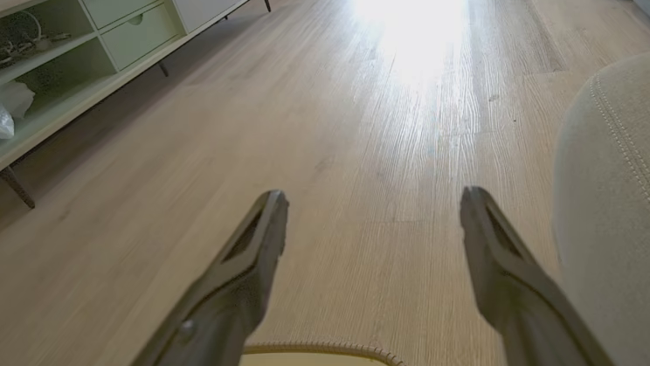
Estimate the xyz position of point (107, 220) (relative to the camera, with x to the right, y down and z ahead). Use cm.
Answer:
(-54.0, 9.1, 116.2)

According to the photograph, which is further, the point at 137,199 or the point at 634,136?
the point at 137,199

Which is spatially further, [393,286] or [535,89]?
[535,89]

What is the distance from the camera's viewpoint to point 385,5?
84.65 inches

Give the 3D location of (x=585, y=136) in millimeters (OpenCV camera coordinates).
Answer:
(256, -44, 403)

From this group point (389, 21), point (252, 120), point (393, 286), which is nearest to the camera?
point (393, 286)

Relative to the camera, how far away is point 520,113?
1024mm

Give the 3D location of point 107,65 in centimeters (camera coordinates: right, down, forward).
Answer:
(-74.9, -40.9, 154.8)

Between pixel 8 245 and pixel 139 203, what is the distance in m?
0.344

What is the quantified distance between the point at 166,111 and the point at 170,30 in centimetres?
37.0

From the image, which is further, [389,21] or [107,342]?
[389,21]

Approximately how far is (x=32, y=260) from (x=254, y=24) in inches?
69.91

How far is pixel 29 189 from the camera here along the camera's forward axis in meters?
1.453

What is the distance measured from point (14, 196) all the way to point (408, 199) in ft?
4.109

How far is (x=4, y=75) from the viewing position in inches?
49.44

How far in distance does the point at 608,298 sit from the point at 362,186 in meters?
0.650

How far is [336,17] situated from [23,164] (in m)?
1.471

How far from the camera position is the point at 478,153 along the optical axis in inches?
37.15

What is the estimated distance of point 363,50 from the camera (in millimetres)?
1692

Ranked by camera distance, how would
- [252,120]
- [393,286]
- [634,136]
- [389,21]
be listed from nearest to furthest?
[634,136]
[393,286]
[252,120]
[389,21]

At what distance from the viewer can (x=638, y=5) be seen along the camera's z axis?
4.061 ft

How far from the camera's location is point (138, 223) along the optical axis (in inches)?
43.47

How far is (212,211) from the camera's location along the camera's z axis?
3.461ft
